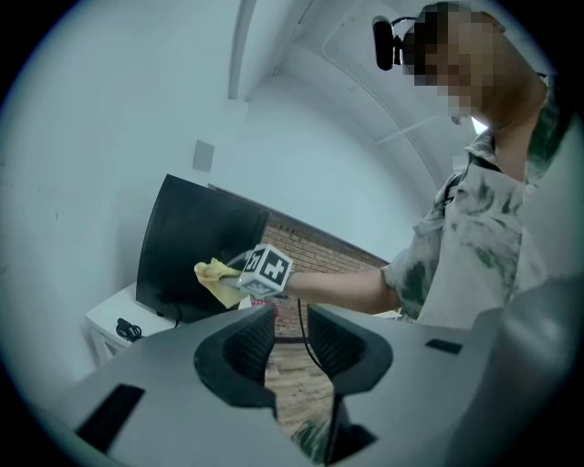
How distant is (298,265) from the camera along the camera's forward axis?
5.134 feet

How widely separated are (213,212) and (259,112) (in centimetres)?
143.3

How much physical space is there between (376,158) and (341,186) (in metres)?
1.061

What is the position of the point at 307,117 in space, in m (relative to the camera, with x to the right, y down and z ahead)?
(0.201, -1.436, 1.390)

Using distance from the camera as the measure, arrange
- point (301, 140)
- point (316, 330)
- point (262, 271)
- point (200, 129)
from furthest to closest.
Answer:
point (301, 140), point (200, 129), point (262, 271), point (316, 330)

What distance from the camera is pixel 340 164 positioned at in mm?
1597

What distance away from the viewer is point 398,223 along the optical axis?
7.163 ft

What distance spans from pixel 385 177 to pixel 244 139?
2228mm

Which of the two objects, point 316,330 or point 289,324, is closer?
point 316,330

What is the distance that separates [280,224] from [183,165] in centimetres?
102.2

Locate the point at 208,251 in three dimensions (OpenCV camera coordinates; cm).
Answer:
(-27.9, 5.9, 42.0)

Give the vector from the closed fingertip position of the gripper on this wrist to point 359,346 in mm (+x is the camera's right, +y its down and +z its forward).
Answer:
(26, 3, -56)

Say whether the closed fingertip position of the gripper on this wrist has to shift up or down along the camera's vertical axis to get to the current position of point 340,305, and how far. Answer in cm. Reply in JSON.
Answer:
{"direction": "down", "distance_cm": 10.1}

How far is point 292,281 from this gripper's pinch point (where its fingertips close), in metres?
0.175

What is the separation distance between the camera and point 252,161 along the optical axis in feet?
3.884

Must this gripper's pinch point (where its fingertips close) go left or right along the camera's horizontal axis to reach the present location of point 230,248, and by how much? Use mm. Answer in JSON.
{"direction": "left", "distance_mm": 217}

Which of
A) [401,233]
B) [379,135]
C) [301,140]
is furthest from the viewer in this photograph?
[401,233]

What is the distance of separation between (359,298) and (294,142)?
1.564 metres

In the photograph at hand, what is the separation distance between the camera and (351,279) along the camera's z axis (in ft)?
0.928

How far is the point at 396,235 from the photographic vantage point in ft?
7.154

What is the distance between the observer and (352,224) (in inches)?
67.55

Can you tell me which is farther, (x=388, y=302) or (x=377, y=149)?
(x=377, y=149)

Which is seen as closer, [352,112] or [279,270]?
[279,270]

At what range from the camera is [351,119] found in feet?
5.489

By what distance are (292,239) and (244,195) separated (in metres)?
0.686

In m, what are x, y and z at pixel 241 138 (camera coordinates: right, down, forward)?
(-0.482, -0.919, 1.124)

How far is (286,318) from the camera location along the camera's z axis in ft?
5.025
